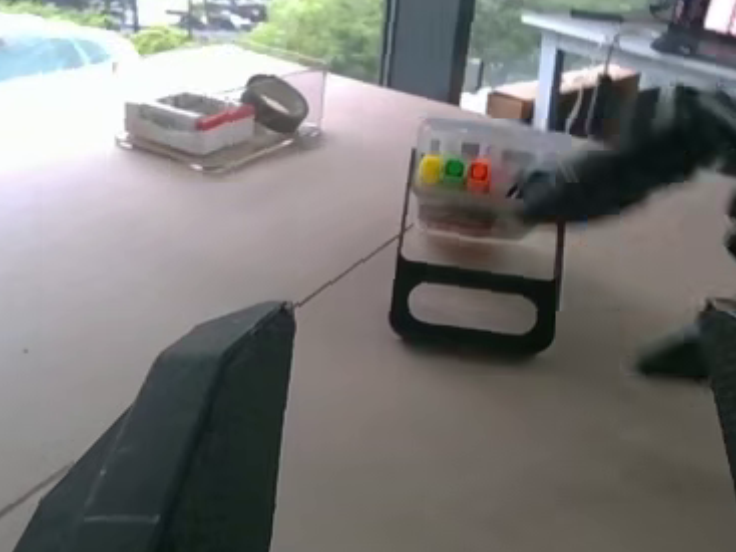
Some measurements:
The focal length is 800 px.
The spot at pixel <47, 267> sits 40.8 cm from the camera.
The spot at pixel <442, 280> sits 36.7 cm from the camera.
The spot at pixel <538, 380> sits 35.3 cm from the camera.
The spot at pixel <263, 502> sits 8.4 cm from the camera.
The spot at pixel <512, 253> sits 39.8 cm from the camera.
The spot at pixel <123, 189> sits 50.8 cm from the camera.
